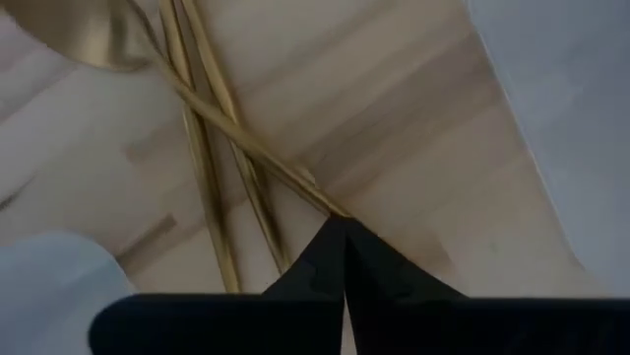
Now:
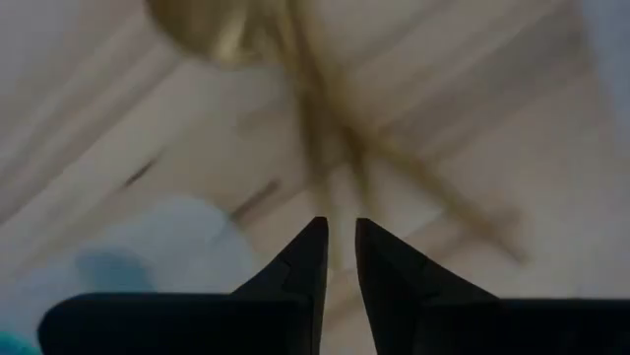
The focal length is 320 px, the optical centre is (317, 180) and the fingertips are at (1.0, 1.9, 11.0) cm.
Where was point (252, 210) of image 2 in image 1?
[144, 250]
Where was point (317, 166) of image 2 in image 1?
[216, 201]
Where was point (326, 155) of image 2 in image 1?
[225, 191]
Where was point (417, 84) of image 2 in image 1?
[326, 109]
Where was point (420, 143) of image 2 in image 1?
[333, 175]
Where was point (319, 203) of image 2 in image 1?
[220, 244]
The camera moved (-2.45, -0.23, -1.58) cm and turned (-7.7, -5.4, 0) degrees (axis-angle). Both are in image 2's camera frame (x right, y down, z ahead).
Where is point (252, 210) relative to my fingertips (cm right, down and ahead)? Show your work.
Same point in image 1: (144, 250)
Lens distortion: small
Corrected for the turn = (144, 250) rotated by (7.7, 5.4, 0) degrees = (184, 204)
Shift in x = 184 − 252 = -68 px
Pixels from centre = 184 − 317 = -133 px
Depth = (focal length × move right − pixels from centre × move ahead) / shift = (320 × (-2.45) − (-133) × (-1.58)) / (-68) = (-784 − 210.14) / (-68) = -994.14 / (-68) = 14.6 cm
Right of the camera = (x − centre x) × depth / focal length = (252 − 317) × 14.6 / 320 = -3.0 cm
Down from the camera = (y − centre y) × depth / focal length = (210 − 180) × 14.6 / 320 = 1.4 cm
Offset = (right, down, depth) − fingertips = (-3.0, 1.4, 14.6) − (1.0, 1.9, 11.0) = (-4.0, -0.5, 3.6) cm
Between the fingers? no
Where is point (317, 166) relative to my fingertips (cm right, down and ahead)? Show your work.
Same point in image 1: (216, 201)
Lens distortion: small
Corrected for the turn = (216, 201) rotated by (7.7, 5.4, 0) degrees = (248, 158)
Shift in x = 248 − 317 = -69 px
Pixels from centre = 248 − 317 = -69 px
Depth = (focal length × move right − pixels from centre × move ahead) / shift = (320 × (-2.45) − (-69) × (-1.58)) / (-69) = (-784 − 109.02) / (-69) = -893.02 / (-69) = 12.9 cm
Right of the camera = (x − centre x) × depth / focal length = (317 − 317) × 12.9 / 320 = 0.0 cm
Down from the camera = (y − centre y) × depth / focal length = (166 − 180) × 12.9 / 320 = -0.6 cm
Offset = (right, down, depth) − fingertips = (0.0, -0.6, 12.9) − (1.0, 1.9, 11.0) = (-1.0, -2.5, 1.9) cm
Between the fingers? no
